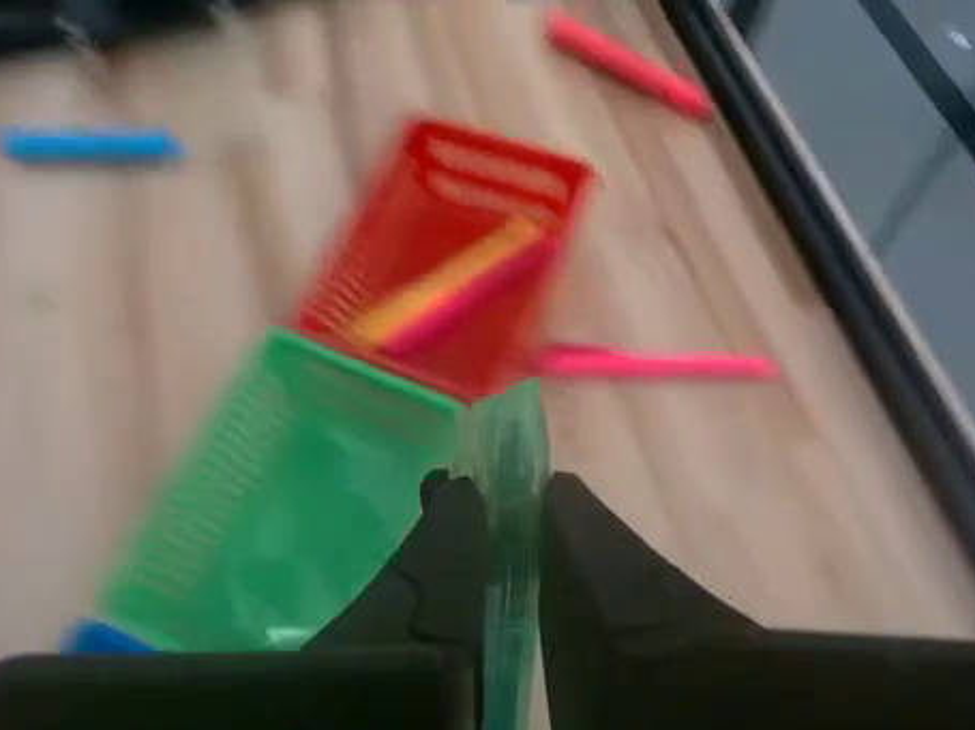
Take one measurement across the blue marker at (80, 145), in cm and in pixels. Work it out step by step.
Physical size ≈ 12.7 cm
Opposite edges: (1, 145), (181, 145)
Apparent size = 181 - 1 = 180 px
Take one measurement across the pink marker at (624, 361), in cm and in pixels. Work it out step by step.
Physical size ≈ 12.8 cm
Opposite edges: (539, 359), (772, 367)
Apparent size = √((772 - 539)² + (367 - 359)²) = 233 px
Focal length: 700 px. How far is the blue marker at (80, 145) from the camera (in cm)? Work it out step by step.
Distance from the camera = focal length · physical size / apparent size = 700 · 12.7 / 180 = 49.4 cm
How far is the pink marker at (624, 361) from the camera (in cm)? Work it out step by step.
Distance from the camera = focal length · physical size / apparent size = 700 · 12.8 / 233 = 38.5 cm
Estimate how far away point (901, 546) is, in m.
0.340
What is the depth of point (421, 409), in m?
0.341
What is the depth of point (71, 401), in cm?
40.4
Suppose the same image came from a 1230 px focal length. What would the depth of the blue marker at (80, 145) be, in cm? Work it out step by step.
Distance from the camera = focal length · physical size / apparent size = 1230 · 12.7 / 180 = 86.8 cm
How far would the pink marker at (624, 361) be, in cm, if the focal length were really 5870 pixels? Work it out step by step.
Distance from the camera = focal length · physical size / apparent size = 5870 · 12.8 / 233 = 322.5 cm
